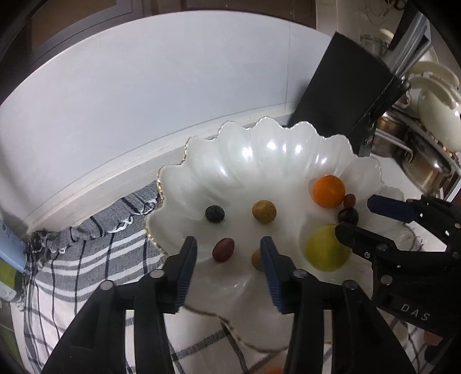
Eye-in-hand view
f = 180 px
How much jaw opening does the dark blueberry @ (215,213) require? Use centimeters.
2.3 cm
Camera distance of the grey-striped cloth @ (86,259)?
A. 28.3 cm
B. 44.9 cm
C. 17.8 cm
C
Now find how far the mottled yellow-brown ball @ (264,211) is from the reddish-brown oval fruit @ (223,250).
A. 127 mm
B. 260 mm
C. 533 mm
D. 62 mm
D
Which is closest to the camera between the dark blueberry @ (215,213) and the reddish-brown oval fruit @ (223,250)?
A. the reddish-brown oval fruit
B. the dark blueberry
A
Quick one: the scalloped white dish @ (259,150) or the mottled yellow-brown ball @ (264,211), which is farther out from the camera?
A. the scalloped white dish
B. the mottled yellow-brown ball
A
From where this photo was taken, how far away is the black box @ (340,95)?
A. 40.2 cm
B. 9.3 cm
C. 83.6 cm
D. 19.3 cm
D
